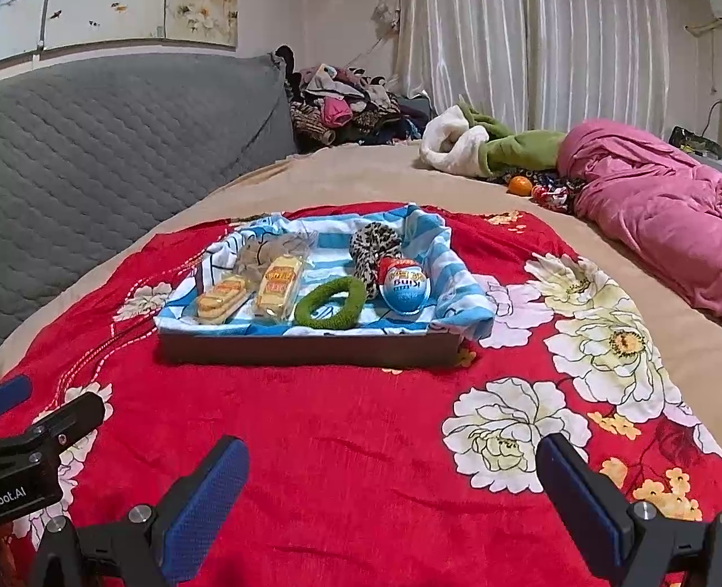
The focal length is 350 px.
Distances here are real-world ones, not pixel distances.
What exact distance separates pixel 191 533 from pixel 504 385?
0.833 feet

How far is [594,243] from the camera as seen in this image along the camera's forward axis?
0.545m

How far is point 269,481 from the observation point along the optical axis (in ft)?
0.658

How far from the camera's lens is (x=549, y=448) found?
3.59 inches

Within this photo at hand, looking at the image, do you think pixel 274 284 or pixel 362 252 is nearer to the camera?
pixel 274 284

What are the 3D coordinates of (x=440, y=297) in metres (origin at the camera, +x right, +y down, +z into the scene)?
(0.081, 0.003, 0.350)

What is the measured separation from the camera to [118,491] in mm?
187

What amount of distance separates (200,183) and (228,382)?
0.993 m

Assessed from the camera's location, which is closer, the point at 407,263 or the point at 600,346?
the point at 600,346

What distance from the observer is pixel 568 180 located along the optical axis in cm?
71.2

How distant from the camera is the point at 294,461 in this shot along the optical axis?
0.215 metres

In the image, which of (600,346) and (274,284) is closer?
(600,346)

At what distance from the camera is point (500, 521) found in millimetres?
163

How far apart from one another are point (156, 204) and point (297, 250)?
0.699m

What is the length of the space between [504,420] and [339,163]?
1.177 metres

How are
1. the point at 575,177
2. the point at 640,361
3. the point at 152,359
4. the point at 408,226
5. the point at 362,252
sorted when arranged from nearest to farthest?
1. the point at 640,361
2. the point at 152,359
3. the point at 362,252
4. the point at 408,226
5. the point at 575,177

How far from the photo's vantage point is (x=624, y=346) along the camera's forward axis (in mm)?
264

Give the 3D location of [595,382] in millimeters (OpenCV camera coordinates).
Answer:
(202, 72, 245)

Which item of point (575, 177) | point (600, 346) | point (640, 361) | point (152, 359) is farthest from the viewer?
point (575, 177)

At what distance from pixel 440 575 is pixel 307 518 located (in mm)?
85

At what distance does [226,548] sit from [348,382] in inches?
6.57

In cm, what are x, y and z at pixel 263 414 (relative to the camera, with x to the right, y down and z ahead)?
(-8.0, 9.5, 26.0)

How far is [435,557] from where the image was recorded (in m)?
0.149
